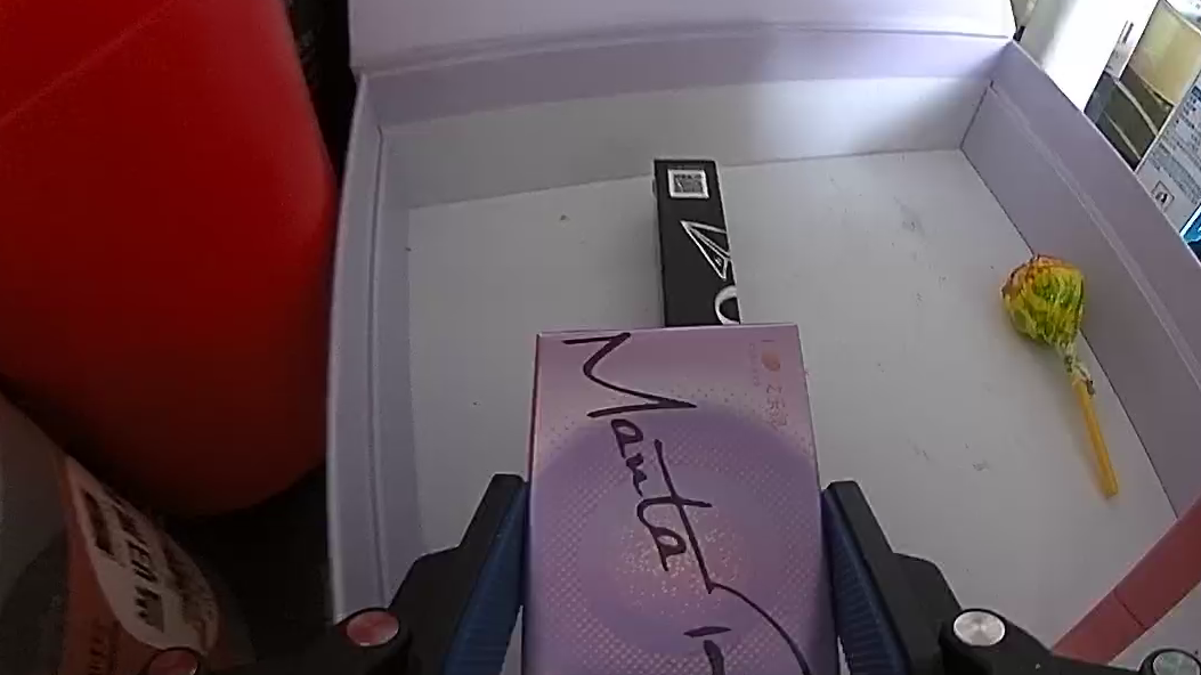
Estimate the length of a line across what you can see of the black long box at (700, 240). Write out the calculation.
Actual span ≈ 1.9 cm
Edges: (658, 244), (728, 239)
Apparent span = √((728 − 658)² + (244 − 239)²) = 70 px
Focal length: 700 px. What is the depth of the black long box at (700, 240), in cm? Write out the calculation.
Depth = focal length × actual span / apparent span = 700 × 1.9 / 70 = 19.0 cm
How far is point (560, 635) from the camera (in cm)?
10.0
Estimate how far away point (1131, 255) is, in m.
0.18
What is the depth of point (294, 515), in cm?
15.8
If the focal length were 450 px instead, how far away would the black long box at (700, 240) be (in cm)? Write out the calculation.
Depth = focal length × actual span / apparent span = 450 × 1.9 / 70 = 12.2 cm
